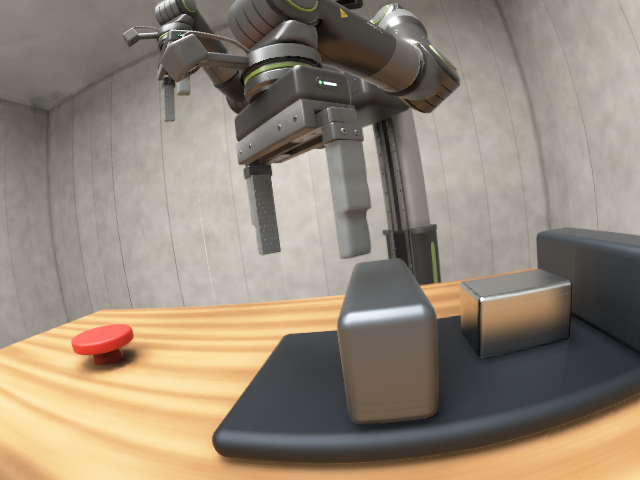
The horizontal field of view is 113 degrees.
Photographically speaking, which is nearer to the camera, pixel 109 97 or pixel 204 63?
pixel 204 63

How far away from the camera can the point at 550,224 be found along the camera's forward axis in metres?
1.963

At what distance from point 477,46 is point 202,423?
2.669 m

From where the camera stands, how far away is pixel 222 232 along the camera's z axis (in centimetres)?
235.8

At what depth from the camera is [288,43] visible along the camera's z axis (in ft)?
0.701

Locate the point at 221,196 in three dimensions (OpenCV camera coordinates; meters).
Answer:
(-0.734, -0.324, 2.335)

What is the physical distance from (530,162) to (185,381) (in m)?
2.462

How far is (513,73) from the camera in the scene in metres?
1.915

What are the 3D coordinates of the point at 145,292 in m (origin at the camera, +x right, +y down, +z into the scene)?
(-1.516, 0.456, 2.526)

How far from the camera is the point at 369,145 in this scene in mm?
2141

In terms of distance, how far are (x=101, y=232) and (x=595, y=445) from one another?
10.788ft

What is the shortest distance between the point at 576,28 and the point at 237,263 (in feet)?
8.930

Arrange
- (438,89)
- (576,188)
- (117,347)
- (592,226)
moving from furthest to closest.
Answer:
(576,188), (592,226), (438,89), (117,347)

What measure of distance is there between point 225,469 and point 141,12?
269.7 cm

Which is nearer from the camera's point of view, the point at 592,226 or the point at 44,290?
the point at 592,226

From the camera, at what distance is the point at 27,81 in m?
1.897

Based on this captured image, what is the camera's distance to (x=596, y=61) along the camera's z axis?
1.066m

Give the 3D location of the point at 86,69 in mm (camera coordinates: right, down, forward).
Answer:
(-2160, -1577, 2174)

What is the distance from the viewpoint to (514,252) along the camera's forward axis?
2043mm

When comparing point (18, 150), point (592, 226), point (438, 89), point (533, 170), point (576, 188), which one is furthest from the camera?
point (18, 150)

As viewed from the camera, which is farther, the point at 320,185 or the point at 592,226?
the point at 320,185

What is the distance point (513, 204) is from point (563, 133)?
24.81 inches

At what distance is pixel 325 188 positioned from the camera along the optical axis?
221.3cm
